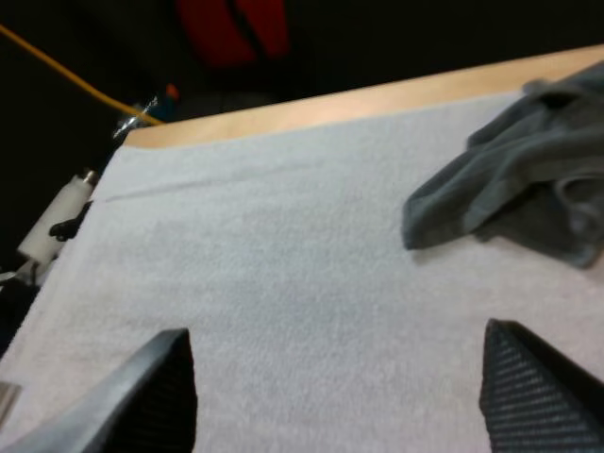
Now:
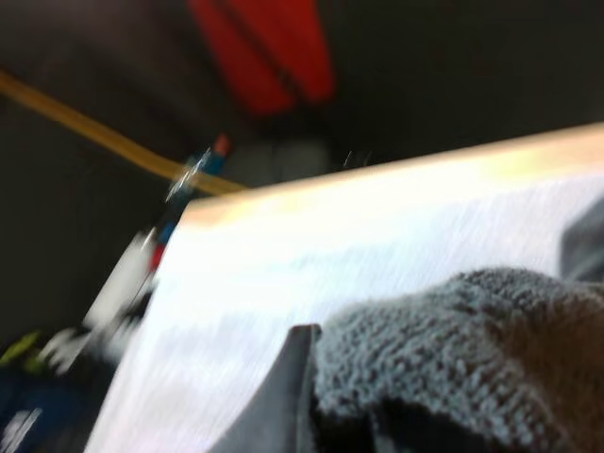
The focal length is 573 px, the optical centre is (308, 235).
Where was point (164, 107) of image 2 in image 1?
[115, 45]
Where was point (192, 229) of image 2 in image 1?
[131, 149]
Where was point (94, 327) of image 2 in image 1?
[26, 262]
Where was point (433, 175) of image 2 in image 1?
[362, 98]
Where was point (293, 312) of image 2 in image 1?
[224, 221]
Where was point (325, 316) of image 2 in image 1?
[252, 219]
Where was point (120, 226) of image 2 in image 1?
[59, 162]
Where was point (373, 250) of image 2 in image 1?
[302, 162]
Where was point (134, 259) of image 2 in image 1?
[71, 195]
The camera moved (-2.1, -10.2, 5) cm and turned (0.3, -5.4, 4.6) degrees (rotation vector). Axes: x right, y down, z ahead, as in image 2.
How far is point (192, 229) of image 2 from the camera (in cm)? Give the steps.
Same point in image 1: (131, 149)
Lens distortion: small
Corrected for the turn = (131, 149) rotated by (-0.3, 5.4, -4.6) degrees = (183, 166)
Parallax in y = 166 - 229 = -63 px
Pixels from centre = 166 - 235 = -69 px
Depth = (focal length · move down - pixels from centre · move ahead) / parallax = (573 · (-10.2) - (-69) · 5) / (-63) = (-5844.6 - (-345)) / (-63) = -5499.6 / (-63) = 87.3 cm
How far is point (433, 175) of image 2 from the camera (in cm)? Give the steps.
Same point in image 1: (362, 98)
Lens distortion: small
Corrected for the turn = (362, 98) rotated by (-0.3, 5.4, -4.6) degrees = (406, 93)
Parallax in y = 93 - 175 = -82 px
Pixels from centre = 93 - 235 = -142 px
Depth = (focal length · move down - pixels from centre · move ahead) / parallax = (573 · (-10.2) - (-142) · 5) / (-82) = (-5844.6 - (-710)) / (-82) = -5134.6 / (-82) = 62.6 cm
